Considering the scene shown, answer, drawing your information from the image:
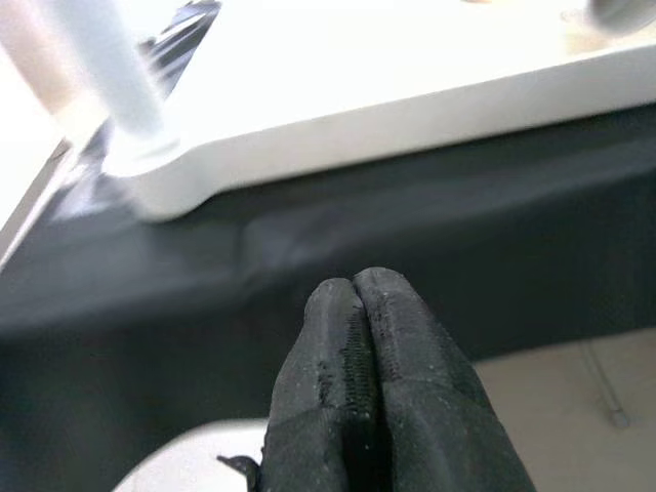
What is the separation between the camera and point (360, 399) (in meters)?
0.061

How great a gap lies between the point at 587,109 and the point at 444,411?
10.58 inches

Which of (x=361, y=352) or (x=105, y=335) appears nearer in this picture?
(x=361, y=352)

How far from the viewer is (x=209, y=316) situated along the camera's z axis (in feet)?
0.743

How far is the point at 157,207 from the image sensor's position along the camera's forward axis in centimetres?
25.9

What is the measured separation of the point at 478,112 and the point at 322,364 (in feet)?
0.768

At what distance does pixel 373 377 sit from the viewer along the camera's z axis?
65 mm

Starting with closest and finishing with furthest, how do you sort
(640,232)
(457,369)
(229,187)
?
(457,369), (640,232), (229,187)

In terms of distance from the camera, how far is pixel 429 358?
6.5 cm

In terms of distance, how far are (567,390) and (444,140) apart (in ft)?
2.306

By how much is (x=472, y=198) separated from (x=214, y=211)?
6.09 inches

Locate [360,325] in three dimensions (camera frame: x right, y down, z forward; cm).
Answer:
(0.4, 1.4, 7.4)

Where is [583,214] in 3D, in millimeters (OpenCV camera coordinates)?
(127, -15, 212)

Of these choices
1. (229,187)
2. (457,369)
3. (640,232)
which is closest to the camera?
(457,369)

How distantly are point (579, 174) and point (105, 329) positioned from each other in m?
0.274

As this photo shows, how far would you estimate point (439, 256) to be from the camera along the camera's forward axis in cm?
21.9

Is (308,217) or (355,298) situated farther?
(308,217)

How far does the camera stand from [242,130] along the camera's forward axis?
25.6cm

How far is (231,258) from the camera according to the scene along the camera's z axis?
230mm

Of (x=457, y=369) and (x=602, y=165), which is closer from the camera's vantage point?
(x=457, y=369)

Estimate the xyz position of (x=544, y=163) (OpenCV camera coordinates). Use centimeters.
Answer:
(12.0, -4.7, 24.0)

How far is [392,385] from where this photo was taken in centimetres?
6.3

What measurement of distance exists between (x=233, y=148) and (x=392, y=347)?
219 mm
